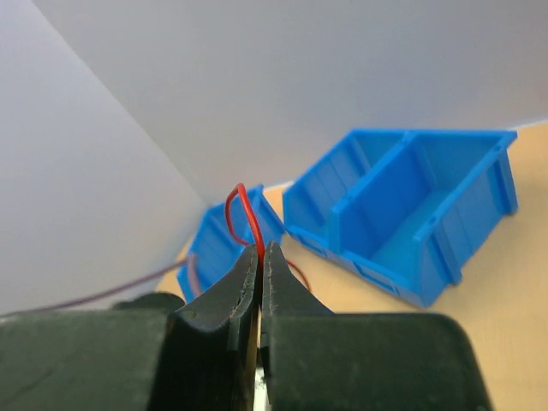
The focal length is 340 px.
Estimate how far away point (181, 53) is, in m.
0.742
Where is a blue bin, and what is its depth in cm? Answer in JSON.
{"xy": [398, 205], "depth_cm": 53.9}
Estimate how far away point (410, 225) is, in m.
0.546
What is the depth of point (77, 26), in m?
0.789
